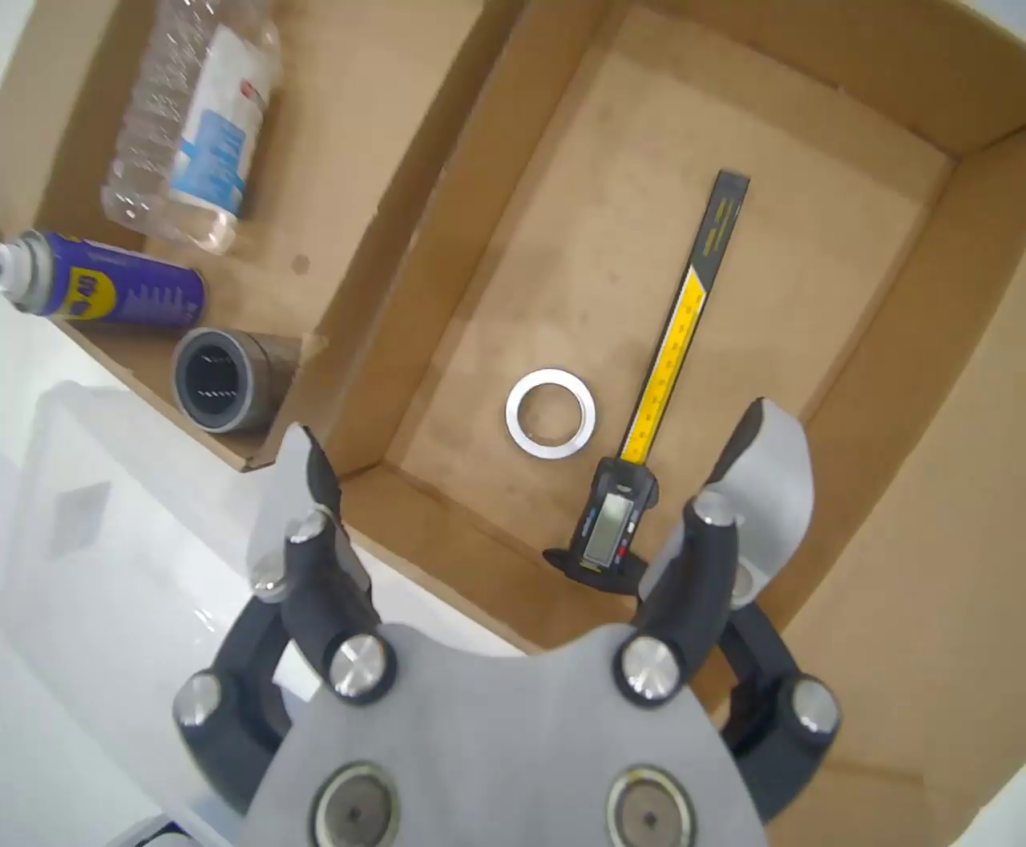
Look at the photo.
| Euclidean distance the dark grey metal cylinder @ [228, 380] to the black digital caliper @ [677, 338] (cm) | 23.6 |
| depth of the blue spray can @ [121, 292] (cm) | 20.1 |
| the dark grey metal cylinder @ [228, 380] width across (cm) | 5.8 |
